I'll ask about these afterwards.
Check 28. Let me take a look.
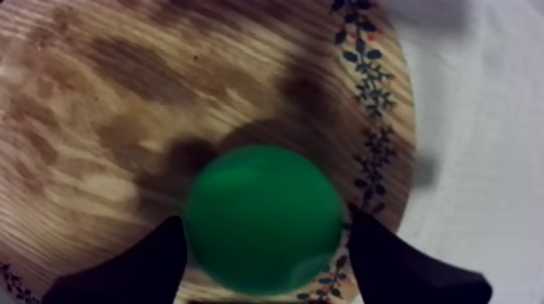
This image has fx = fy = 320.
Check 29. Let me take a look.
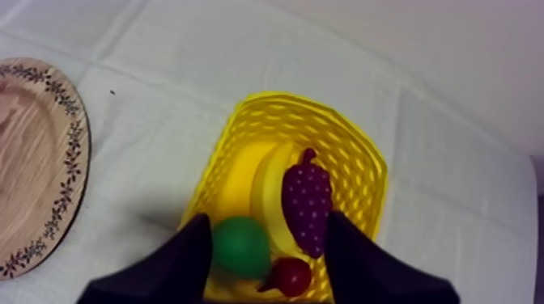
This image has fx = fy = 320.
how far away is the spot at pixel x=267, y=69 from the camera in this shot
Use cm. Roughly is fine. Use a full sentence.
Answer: The photo places the spot at pixel x=267, y=69 at a depth of 44 cm.
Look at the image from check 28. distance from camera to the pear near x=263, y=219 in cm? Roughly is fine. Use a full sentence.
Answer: Measured from the camera, the pear near x=263, y=219 is 11 cm away.
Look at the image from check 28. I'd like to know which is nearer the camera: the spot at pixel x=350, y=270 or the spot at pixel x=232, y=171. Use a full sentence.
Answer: Between the spot at pixel x=350, y=270 and the spot at pixel x=232, y=171, the lens is nearest to the spot at pixel x=232, y=171.
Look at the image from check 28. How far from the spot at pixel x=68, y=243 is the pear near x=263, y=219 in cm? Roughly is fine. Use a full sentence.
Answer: A string stretched from the pear near x=263, y=219 to the spot at pixel x=68, y=243 would measure 14 cm.
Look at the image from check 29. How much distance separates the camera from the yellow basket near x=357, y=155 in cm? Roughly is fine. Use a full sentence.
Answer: In camera coordinates, the yellow basket near x=357, y=155 has a depth of 35 cm.
